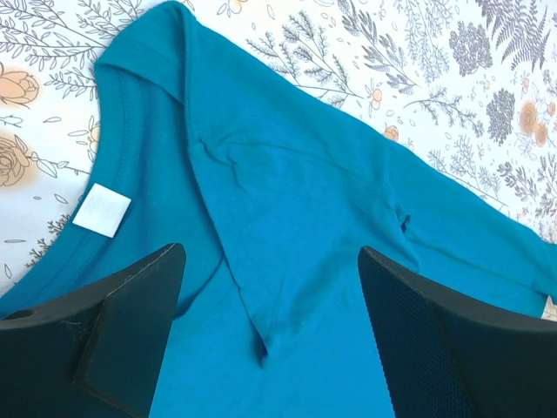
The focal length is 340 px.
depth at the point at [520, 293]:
0.456 meters
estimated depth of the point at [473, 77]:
0.353 meters
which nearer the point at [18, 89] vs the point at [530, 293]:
the point at [18, 89]
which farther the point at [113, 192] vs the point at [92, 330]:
the point at [113, 192]
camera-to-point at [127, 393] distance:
0.096 meters
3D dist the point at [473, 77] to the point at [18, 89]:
0.394 meters
